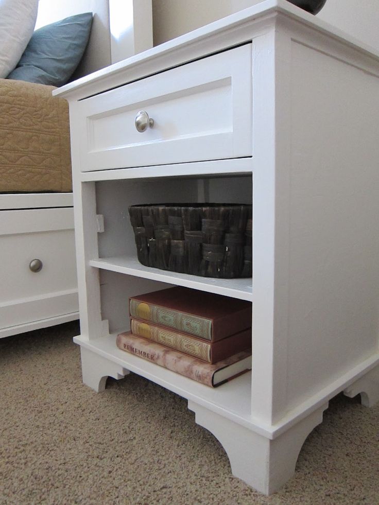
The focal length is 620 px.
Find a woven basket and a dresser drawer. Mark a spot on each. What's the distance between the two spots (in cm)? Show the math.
Woven basket: pixel (194, 238), depth ~ 120.8 cm
Dresser drawer: pixel (175, 113), depth ~ 115.4 cm
Offset in the image plane ~ 23.4 cm
Depth offset = 120.8 - 115.4 = 5.4 cm
Total distance = sqrt(offset in the image plane**2 + depth offset**2) = sqrt(23.4**2 + 5.4**2) = 24.0 cm
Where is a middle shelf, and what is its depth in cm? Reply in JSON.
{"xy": [177, 279], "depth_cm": 119.6}
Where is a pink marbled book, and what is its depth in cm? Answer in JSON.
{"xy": [186, 360], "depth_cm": 124.5}
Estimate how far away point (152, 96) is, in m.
1.182
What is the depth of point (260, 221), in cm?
103.4
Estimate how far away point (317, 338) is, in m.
1.146
